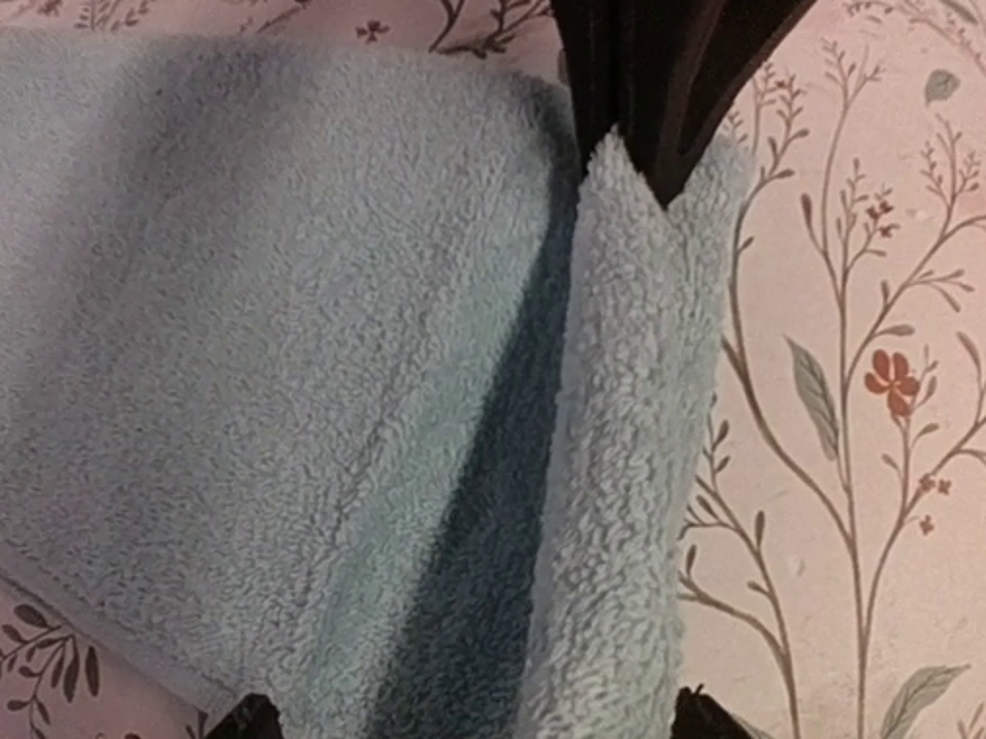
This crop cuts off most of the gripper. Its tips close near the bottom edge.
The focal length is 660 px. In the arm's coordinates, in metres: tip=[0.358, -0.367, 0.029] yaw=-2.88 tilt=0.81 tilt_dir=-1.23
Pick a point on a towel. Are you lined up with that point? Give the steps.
Towel: at (268, 355)
Spot straight below the gripper: (482, 721)
Offset right in the image ≈ -0.044 m
Offset up in the image ≈ 0.069 m
Image right, in the arm's axes = (cos(yaw), sin(yaw)) = (cos(-2.88), sin(-2.88)) = (-0.966, -0.259)
Image up, in the arm's axes = (-sin(yaw), cos(yaw)) = (0.259, -0.966)
Move = offset right * image right + offset up * image up = -0.044 * (-0.966, -0.259) + 0.069 * (0.259, -0.966) = (0.060, -0.055) m
Target = tip + move = (0.358, -0.367) + (0.060, -0.055) = (0.418, -0.422) m
Distance to move = sqrt(0.060^2 + (-0.055)^2) = 0.081 m
Lined up (within 0.02 m)? 0.081 >= 0.02, so no
